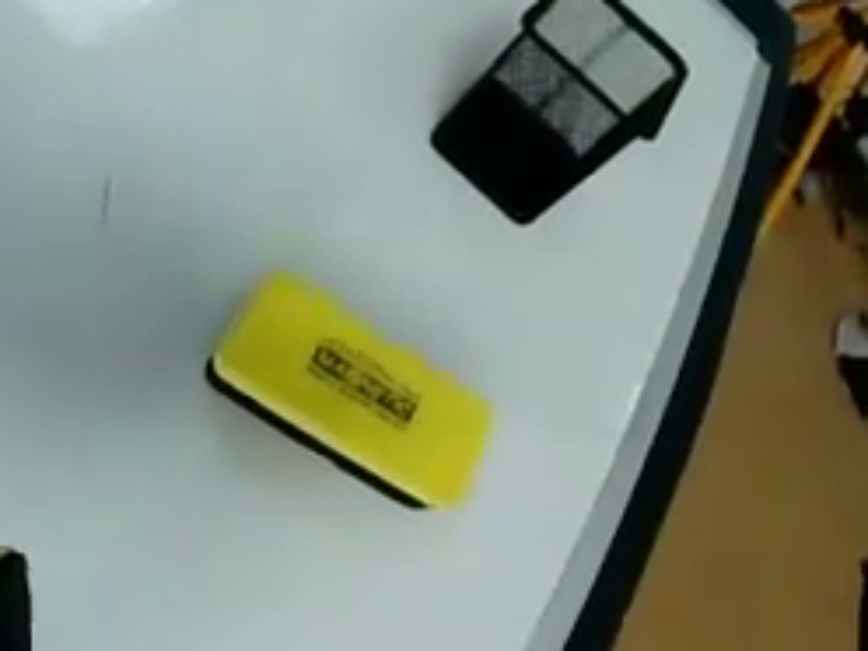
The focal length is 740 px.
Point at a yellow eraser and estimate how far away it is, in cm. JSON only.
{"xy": [299, 355], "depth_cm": 26.7}
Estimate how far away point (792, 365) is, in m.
1.724
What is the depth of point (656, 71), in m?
0.358
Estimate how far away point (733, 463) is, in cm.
147.8
